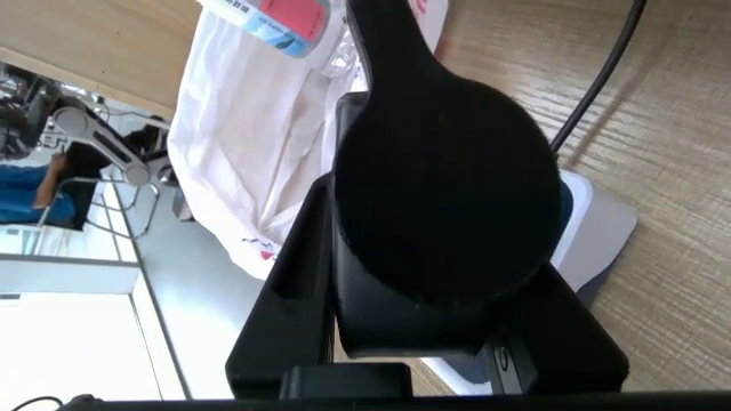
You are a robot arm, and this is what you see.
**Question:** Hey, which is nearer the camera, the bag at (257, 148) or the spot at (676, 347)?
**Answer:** The spot at (676, 347).

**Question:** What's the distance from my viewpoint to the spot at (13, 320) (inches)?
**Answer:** 83.8 in.

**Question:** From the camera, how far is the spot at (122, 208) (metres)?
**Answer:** 3.032 m.

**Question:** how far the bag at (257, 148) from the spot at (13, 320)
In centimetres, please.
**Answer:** 270.5 cm.

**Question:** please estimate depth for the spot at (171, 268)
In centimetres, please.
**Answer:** 223.4 cm.

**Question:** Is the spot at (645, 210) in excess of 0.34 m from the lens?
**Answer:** No.

